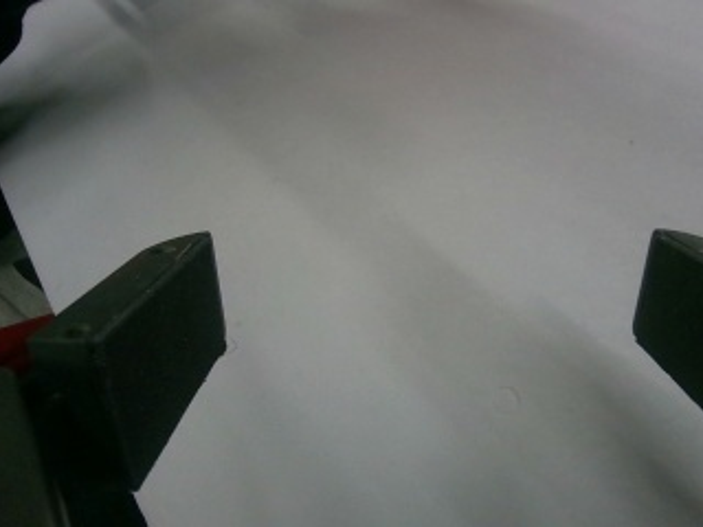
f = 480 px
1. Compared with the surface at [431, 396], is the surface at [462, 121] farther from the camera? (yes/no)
yes
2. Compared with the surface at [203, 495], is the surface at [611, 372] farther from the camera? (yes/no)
no
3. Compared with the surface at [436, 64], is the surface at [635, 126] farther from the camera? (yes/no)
no
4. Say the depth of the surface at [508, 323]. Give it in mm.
131 millimeters
